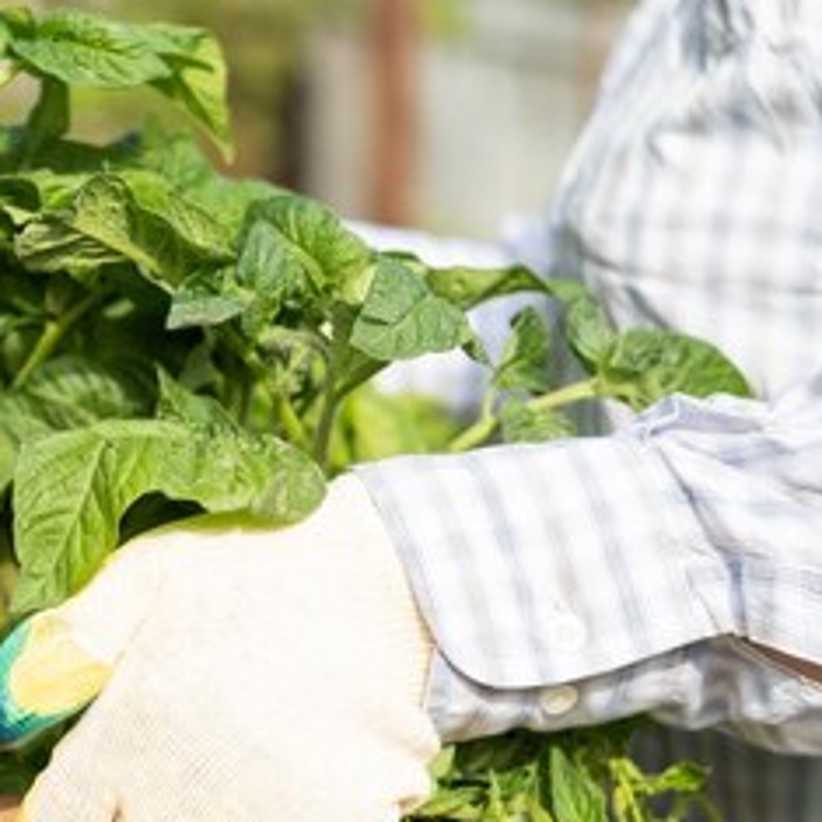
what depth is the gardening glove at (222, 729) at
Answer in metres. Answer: 1.103 metres
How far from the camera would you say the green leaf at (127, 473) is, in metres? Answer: 1.123 metres
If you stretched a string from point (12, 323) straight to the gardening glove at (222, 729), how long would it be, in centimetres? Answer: 19.6 centimetres
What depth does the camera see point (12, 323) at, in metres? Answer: 1.240 metres
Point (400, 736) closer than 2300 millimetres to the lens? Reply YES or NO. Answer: YES
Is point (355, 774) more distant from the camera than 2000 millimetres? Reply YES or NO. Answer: NO
